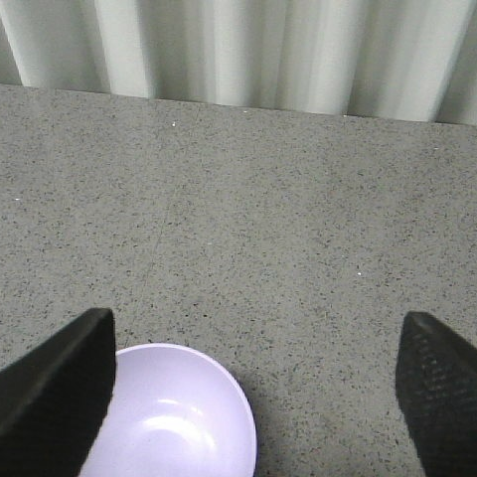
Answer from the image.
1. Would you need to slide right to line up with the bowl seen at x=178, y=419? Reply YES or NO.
NO.
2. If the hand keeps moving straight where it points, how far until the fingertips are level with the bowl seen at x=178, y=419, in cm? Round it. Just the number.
18
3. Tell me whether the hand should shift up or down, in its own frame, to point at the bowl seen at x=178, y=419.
down
